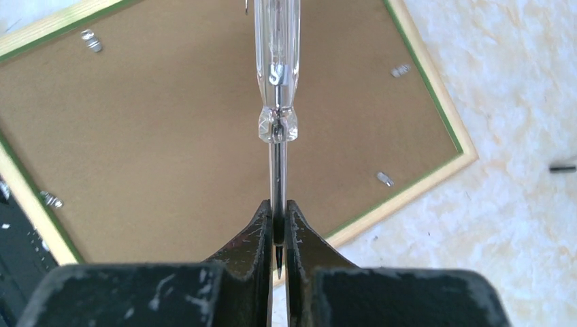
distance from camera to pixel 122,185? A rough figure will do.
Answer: 29 cm
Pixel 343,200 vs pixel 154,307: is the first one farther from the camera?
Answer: Yep
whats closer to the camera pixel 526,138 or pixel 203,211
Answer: Pixel 203,211
